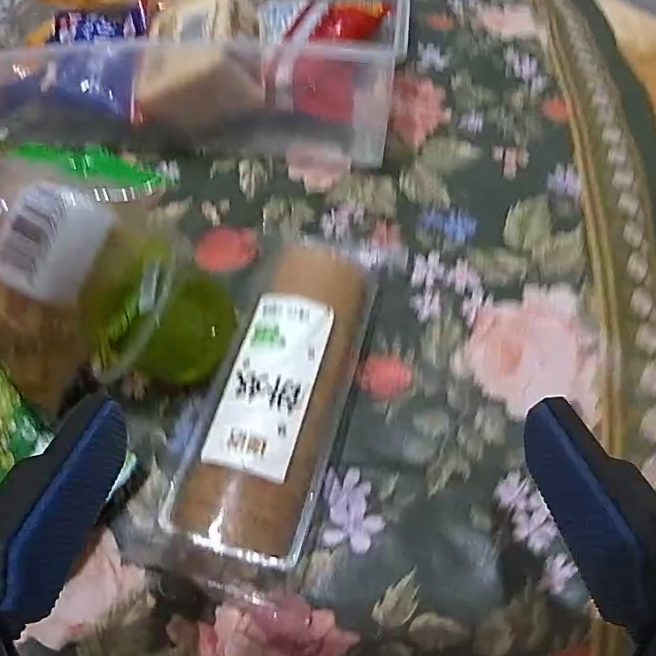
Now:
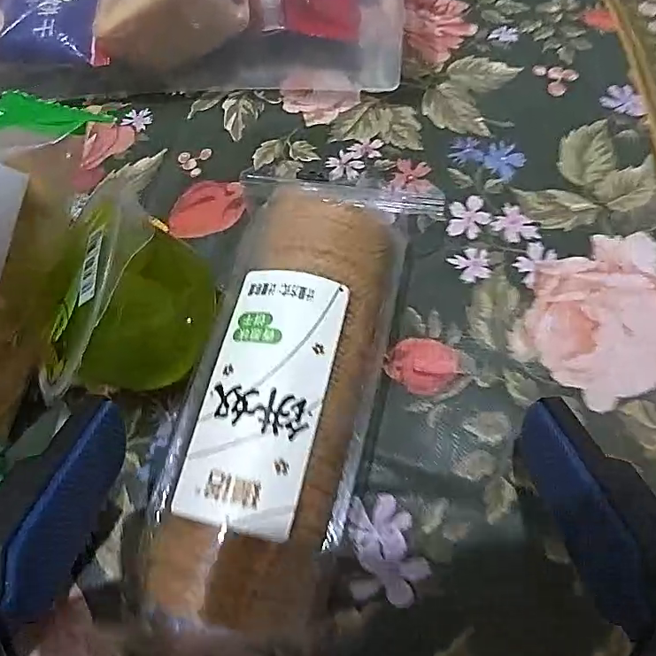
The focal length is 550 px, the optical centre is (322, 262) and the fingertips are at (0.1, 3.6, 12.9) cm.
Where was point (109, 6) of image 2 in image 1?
[149, 75]
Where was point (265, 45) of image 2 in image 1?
[275, 120]
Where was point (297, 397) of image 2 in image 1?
[295, 383]
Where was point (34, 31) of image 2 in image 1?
[82, 86]
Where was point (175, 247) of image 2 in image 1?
[204, 276]
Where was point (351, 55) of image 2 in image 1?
[345, 133]
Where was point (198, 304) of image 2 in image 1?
[220, 320]
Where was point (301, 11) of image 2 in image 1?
[307, 94]
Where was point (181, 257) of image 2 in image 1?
[208, 284]
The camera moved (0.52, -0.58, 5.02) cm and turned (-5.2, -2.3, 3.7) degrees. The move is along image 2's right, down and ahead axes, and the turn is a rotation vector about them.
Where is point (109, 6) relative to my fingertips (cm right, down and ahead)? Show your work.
Match in image 1: (149, 75)
Lens distortion: too large to triangulate
Depth ≈ 17.5 cm
Right of the camera ≈ -7.8 cm
Down from the camera ≈ -9.4 cm
From the fingertips = (right, down, depth) − fingertips = (-7.8, -9.4, 17.5) − (0.1, 3.6, 12.9) = (-7.9, -13.0, 4.6) cm
Would the fingertips close on that exact spot? no
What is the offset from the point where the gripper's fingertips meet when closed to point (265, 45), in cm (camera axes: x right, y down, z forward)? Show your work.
Match in image 1: (275, 120)
Lens distortion: too large to triangulate
Depth ≈ 19.1 cm
Right of the camera ≈ -2.1 cm
Down from the camera ≈ -8.0 cm
From the fingertips = (right, down, depth) − fingertips = (-2.1, -8.0, 19.1) − (0.1, 3.6, 12.9) = (-2.2, -11.6, 6.2) cm
Would the fingertips close on that exact spot? no
